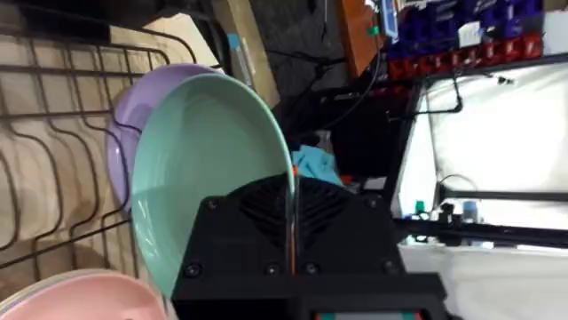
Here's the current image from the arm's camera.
the purple plate near 134,116 distance from the pink plate near 81,298 - 16.3 centimetres.
depth reading for the surface at 35,36 - 25.2 centimetres.
the pink plate near 81,298 depth from viewpoint - 25.5 centimetres.
the purple plate near 134,116 camera distance - 31.6 centimetres.
the surface at 57,71 camera depth - 28.9 centimetres.
